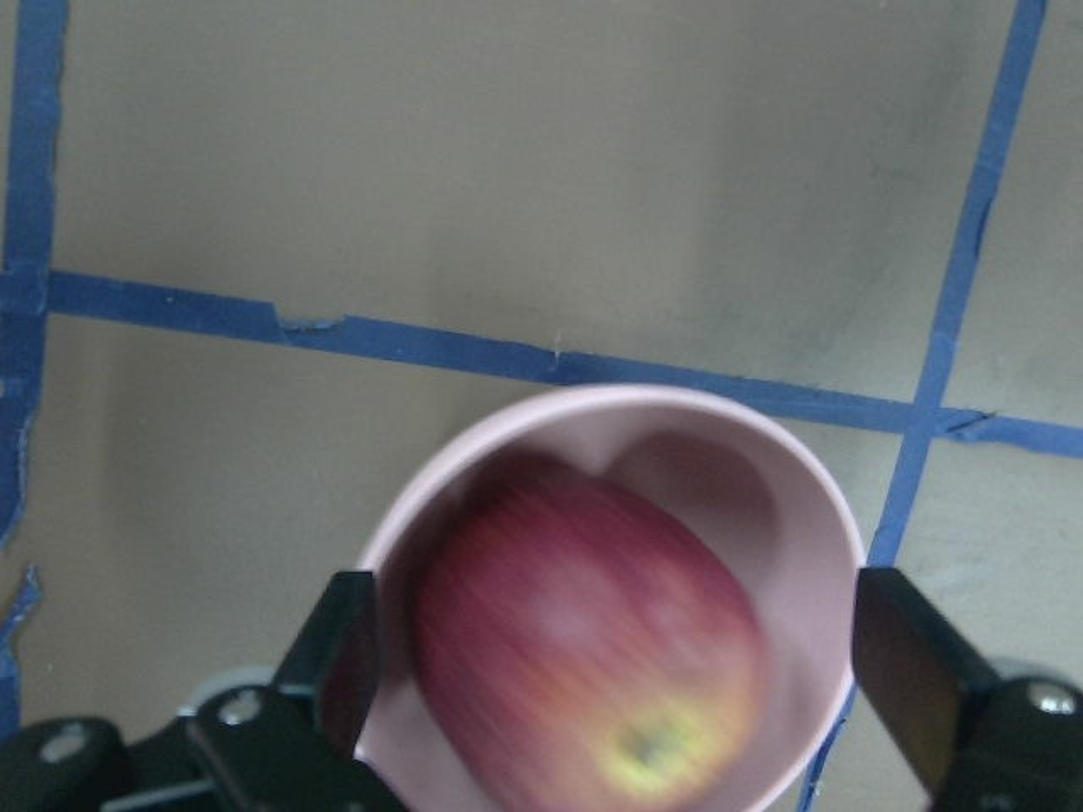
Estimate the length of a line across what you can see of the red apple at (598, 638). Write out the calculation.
Real span ≈ 7.5 cm
Opposite edges: (415, 638), (762, 638)
Apparent span = 762 − 415 = 347 px
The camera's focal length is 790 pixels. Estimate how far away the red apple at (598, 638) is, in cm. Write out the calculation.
Distance = focal length × real span ÷ apparent span = 790 × 7.5 ÷ 347 = 17.1 cm
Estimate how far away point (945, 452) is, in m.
0.25
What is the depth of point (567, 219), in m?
0.20
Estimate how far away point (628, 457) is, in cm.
20.6
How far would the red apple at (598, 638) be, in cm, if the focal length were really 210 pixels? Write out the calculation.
Distance = focal length × real span ÷ apparent span = 210 × 7.5 ÷ 347 = 4.5 cm
